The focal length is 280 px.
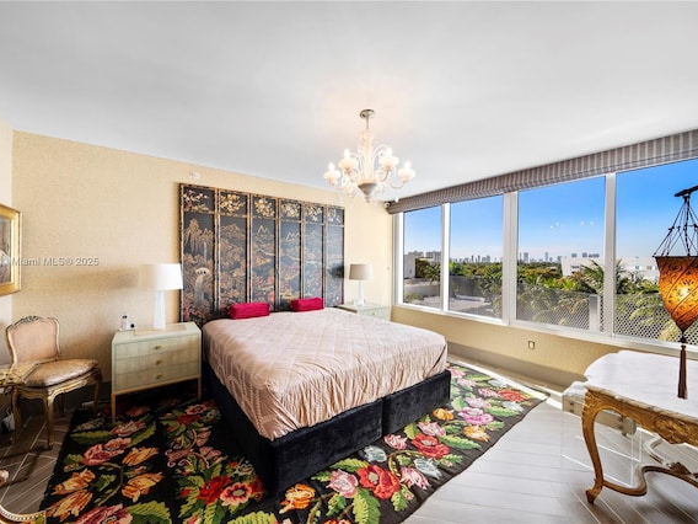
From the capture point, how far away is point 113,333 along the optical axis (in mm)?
2815

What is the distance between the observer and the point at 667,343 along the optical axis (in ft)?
9.59

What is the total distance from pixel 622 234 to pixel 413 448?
3.18 m

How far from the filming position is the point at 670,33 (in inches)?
60.6

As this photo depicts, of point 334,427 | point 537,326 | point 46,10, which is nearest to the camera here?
point 46,10

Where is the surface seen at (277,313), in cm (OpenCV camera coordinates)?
(-104, 73, 391)

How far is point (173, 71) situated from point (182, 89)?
0.18 m

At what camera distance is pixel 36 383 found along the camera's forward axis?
1.93m

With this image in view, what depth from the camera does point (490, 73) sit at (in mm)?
1798

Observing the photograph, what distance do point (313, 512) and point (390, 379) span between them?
3.40 feet

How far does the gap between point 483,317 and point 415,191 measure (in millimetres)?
2274

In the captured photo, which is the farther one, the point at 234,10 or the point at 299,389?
the point at 299,389

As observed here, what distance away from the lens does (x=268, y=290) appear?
3.93 metres

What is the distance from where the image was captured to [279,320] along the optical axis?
3398 millimetres

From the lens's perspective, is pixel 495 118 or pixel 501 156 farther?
pixel 501 156

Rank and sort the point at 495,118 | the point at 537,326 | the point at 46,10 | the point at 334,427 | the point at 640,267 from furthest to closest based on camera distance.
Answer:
the point at 537,326 > the point at 640,267 > the point at 495,118 > the point at 334,427 > the point at 46,10

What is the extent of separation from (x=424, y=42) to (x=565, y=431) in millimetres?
3204

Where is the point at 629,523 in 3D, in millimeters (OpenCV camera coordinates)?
(1575, 1476, 1658)

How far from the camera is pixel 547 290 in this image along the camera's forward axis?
3.75 metres

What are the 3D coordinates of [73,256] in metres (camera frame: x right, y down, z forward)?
(-2.75, -0.05, 2.61)

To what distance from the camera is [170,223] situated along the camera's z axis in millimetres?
3163

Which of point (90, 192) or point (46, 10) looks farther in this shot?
point (90, 192)

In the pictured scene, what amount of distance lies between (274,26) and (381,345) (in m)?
2.34
